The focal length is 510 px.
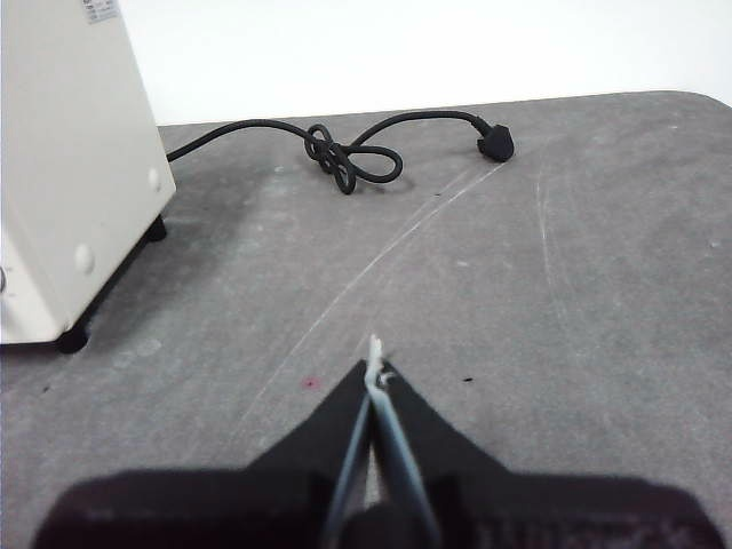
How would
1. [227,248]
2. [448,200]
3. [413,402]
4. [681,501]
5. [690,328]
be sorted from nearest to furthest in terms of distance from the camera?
[681,501]
[413,402]
[690,328]
[227,248]
[448,200]

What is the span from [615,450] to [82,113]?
0.356 m

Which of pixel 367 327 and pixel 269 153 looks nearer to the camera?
pixel 367 327

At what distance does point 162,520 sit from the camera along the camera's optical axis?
0.052 meters

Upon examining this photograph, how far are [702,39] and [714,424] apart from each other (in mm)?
601

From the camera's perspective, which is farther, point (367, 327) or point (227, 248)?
point (227, 248)

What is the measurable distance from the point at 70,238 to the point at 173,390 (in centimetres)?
10.9

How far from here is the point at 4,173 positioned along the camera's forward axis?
0.841 feet

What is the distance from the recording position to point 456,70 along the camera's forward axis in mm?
685

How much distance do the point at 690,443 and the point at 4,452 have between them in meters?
0.341

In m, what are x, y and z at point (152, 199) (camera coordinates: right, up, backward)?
(-0.179, 0.059, -0.416)

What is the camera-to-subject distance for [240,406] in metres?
0.282

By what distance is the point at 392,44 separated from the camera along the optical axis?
668mm

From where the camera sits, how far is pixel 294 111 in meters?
0.721

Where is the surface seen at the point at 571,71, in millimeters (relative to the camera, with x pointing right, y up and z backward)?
(258, 265, -681)

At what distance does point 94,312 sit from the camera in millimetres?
367

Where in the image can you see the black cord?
(343, 154)

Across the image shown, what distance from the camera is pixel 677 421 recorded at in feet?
0.830
